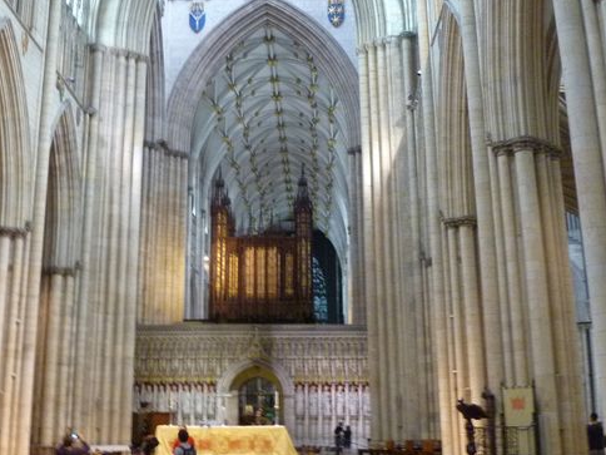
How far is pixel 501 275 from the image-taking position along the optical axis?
13631 millimetres

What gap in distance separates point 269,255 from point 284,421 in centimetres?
1108

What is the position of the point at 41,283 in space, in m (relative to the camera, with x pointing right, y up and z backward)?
(-6.86, -1.48, -22.33)

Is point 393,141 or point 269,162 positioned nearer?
point 393,141

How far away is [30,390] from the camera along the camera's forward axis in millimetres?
18683

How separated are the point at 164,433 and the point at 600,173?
1161cm

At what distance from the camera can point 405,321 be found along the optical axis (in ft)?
79.5

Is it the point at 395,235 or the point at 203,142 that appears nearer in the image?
the point at 395,235

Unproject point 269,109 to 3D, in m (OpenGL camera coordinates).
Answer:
(-1.75, 6.19, -44.63)

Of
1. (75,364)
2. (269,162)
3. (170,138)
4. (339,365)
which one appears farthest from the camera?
(269,162)

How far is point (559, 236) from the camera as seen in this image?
13.1 m

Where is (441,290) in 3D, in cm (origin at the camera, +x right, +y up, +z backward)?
(305, -137, -1916)

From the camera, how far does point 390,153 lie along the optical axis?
25.0m

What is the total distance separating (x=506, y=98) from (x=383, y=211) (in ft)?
37.7

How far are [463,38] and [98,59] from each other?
43.1 feet

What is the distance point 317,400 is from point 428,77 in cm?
1263

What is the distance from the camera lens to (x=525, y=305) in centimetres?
1321

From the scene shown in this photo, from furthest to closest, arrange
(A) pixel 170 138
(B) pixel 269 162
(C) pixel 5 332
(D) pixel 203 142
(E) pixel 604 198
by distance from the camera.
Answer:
(B) pixel 269 162 → (D) pixel 203 142 → (A) pixel 170 138 → (C) pixel 5 332 → (E) pixel 604 198

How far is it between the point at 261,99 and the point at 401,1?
18.3 metres

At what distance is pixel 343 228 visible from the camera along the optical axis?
56.2 meters

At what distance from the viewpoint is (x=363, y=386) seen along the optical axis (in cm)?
2833

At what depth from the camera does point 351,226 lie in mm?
36878

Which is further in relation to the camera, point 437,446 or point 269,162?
point 269,162
